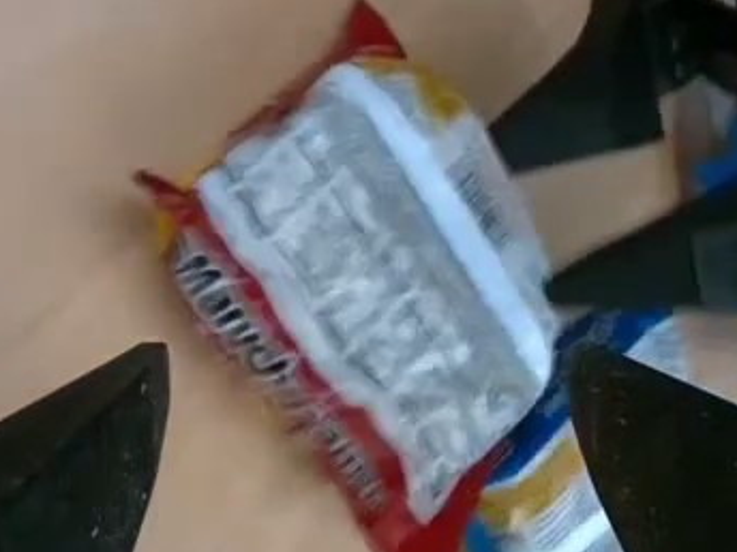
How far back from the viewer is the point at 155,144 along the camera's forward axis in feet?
0.58

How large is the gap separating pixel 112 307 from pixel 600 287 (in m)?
0.13

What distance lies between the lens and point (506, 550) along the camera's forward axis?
239 millimetres

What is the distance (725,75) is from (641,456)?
7.11 inches

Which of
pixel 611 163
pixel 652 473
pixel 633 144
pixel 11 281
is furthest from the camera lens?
pixel 611 163

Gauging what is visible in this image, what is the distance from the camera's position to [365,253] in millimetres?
179

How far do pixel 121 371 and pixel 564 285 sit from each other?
5.37 inches

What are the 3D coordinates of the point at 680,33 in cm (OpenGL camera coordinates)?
(10.5, 8.2, -24.1)

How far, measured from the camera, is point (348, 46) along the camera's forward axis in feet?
0.74

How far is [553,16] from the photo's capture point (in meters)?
0.31

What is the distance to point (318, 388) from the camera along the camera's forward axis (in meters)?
0.18

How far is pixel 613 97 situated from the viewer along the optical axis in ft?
0.82

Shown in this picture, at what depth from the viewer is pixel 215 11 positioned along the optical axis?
0.19 metres

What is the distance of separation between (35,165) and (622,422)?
0.13 meters

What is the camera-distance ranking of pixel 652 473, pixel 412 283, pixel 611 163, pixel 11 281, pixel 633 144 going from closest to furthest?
pixel 652 473, pixel 11 281, pixel 412 283, pixel 633 144, pixel 611 163

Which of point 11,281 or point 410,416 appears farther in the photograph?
point 410,416

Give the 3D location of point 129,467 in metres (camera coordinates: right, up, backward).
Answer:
(-0.031, -0.025, -0.087)

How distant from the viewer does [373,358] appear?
0.18 metres

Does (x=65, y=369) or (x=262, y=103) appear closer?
(x=65, y=369)

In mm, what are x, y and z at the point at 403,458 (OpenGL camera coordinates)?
(9, -49, -191)

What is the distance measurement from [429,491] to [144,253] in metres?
0.10

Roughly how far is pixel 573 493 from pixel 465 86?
0.502 ft

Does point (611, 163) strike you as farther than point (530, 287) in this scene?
Yes
